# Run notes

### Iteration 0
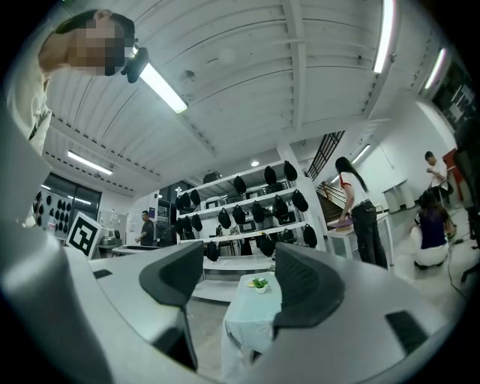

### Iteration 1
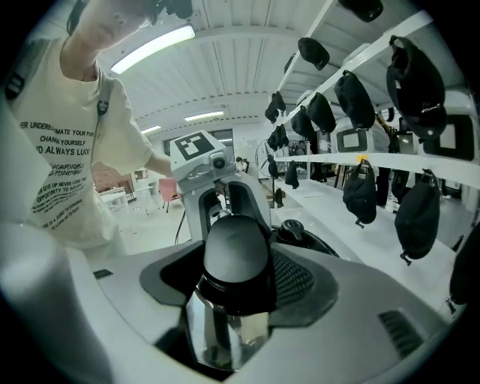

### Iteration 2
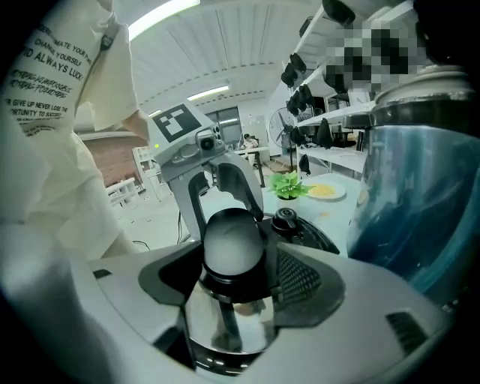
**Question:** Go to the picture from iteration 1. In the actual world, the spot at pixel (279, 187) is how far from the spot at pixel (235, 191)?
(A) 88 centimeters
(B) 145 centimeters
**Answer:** (B)

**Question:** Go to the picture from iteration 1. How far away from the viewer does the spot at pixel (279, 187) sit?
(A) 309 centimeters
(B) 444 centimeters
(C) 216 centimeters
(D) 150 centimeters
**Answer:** (D)

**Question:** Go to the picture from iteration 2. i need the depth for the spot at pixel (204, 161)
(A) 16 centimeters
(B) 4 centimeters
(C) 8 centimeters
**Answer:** (A)

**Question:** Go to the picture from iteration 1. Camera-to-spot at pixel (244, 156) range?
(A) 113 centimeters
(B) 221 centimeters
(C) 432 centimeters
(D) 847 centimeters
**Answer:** (C)

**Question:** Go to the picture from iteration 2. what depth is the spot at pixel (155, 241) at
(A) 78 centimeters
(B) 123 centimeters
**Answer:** (B)

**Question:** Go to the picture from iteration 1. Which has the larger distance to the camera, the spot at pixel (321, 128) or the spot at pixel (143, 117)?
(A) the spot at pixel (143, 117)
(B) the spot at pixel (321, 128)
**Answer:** (A)

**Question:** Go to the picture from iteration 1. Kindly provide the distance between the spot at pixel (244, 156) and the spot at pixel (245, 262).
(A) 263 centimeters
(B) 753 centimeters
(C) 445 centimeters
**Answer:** (C)

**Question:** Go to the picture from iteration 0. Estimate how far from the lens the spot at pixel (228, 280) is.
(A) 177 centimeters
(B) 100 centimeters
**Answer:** (A)

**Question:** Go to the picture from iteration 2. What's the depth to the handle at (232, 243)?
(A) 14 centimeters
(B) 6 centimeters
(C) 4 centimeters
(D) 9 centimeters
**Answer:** (D)

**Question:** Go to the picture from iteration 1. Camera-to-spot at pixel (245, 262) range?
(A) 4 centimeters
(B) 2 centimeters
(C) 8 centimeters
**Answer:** (C)

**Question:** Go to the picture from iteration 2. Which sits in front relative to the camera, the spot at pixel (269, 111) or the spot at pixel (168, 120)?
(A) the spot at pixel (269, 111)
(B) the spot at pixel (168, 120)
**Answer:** (B)

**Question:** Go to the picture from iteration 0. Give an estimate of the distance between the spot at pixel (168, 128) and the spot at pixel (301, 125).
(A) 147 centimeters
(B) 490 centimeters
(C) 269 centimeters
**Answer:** (C)

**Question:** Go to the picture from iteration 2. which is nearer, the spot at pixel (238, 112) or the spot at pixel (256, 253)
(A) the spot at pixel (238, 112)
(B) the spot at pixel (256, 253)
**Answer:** (B)

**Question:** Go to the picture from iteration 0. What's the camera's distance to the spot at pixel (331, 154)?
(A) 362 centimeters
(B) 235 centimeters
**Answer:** (A)

